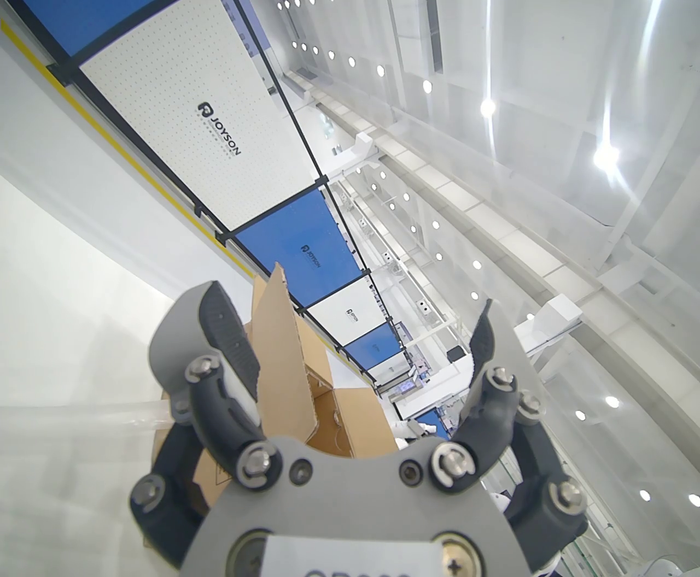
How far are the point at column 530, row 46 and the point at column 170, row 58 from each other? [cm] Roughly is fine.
480
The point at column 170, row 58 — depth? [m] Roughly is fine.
1.54
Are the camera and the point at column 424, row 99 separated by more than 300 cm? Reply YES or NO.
YES
